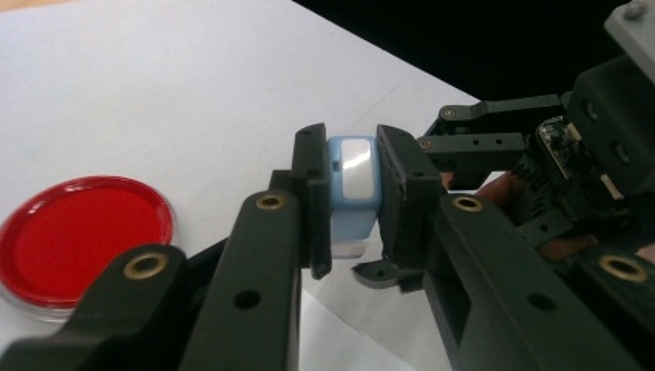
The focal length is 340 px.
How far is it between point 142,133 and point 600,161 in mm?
267

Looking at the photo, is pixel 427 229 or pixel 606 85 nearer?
pixel 427 229

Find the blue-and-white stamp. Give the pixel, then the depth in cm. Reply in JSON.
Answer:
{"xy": [351, 192], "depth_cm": 10.2}

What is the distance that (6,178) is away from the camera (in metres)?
0.19

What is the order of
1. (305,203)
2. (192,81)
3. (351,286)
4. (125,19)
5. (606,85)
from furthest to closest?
(125,19)
(192,81)
(351,286)
(606,85)
(305,203)

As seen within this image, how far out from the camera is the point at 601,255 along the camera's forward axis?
6.4cm

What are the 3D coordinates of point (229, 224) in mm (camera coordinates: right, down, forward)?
(-61, 24, 210)

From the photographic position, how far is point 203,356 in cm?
4.4

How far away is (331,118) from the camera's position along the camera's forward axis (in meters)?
0.31

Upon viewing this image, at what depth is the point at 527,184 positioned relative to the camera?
16.0cm

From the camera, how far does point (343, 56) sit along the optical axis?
398 mm

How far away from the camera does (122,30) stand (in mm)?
317

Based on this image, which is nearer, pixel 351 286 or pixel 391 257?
pixel 391 257

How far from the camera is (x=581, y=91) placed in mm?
137

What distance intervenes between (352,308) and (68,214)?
161mm

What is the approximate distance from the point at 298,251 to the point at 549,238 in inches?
4.59

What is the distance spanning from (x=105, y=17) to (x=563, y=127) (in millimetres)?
390

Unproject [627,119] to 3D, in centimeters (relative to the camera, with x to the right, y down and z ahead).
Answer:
(10.9, -2.4, 12.1)
